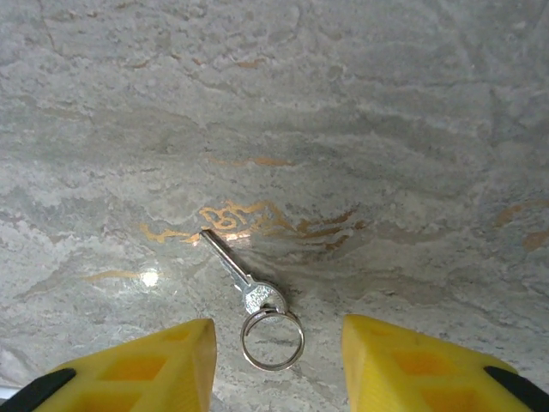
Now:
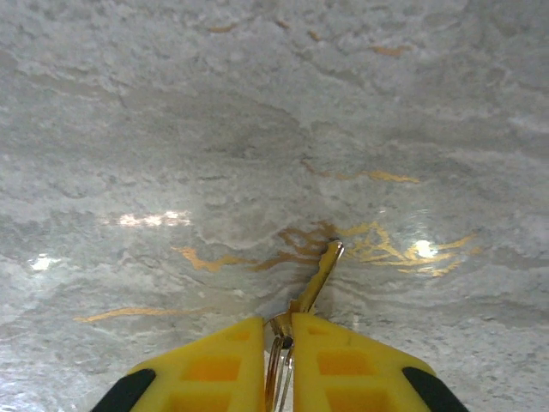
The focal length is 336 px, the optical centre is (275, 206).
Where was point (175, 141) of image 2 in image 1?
[124, 144]
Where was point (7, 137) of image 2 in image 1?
[35, 149]
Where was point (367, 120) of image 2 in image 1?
[244, 118]
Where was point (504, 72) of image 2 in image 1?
[342, 68]
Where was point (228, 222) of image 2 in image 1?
[164, 203]
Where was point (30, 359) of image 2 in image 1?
[59, 308]
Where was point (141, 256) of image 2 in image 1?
[115, 230]
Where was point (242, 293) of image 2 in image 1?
[182, 261]
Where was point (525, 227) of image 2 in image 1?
[399, 202]
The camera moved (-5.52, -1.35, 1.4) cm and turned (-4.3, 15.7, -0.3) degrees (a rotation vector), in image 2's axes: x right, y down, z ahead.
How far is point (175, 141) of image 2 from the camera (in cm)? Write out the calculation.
In image 1: (124, 144)
Lens distortion: small
Without the rotation = (124, 144) rotated by (4.3, -15.7, 0.3) degrees = (-10, 102)
Parallax in x = -10 − 175 = -185 px
Pixels from centre = -10 − 275 = -285 px
Depth = (focal length × move right − pixels from centre × move ahead) / parallax = (336 × (-5.52) − (-285) × 1.4) / (-185) = (-1854.72 − (-399)) / (-185) = -1455.72 / (-185) = 7.9 cm
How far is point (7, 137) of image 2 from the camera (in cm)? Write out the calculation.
In image 1: (35, 149)
Lens distortion: small
Without the rotation = (35, 149) rotated by (4.3, -15.7, 0.3) degrees = (-151, 99)
Parallax in x = -151 − 7 = -158 px
Pixels from centre = -151 − 275 = -426 px
Depth = (focal length × move right − pixels from centre × move ahead) / parallax = (336 × (-5.52) − (-426) × 1.4) / (-158) = (-1854.72 − (-596.4)) / (-158) = -1258.32 / (-158) = 8.0 cm
